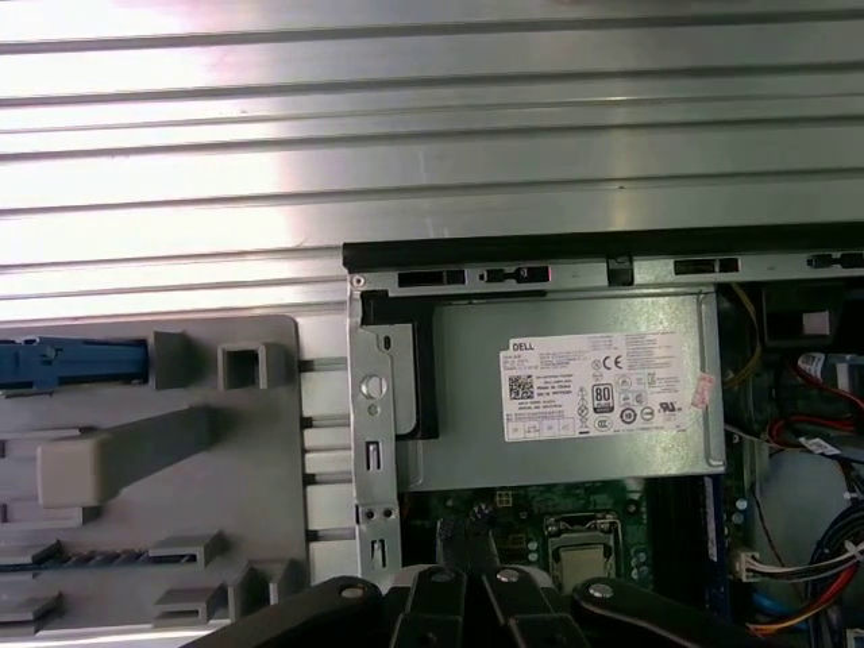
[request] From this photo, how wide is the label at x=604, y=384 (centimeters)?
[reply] 4.1 cm.
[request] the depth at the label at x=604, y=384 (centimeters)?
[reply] 22.2 cm.
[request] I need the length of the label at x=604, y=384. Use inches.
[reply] 3.0 in.
